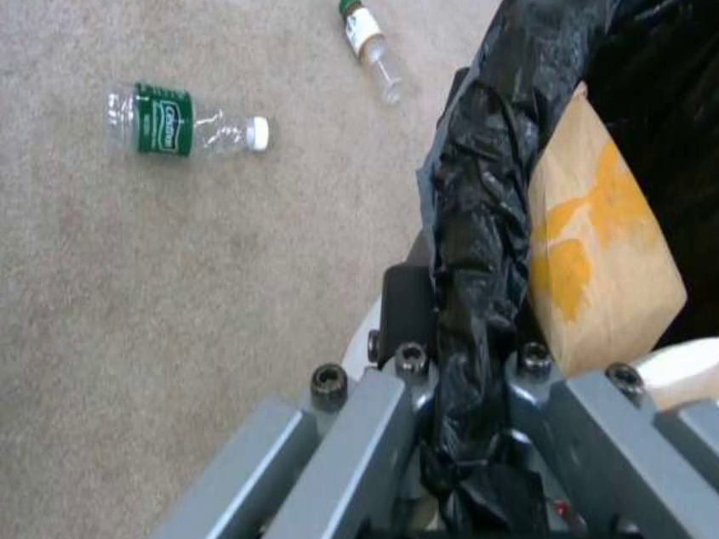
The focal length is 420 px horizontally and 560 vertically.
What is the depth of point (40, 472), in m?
0.35
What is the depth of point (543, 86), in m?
0.12
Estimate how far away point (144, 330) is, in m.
0.43
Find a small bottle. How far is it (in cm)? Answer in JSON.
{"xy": [364, 35], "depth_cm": 70.9}
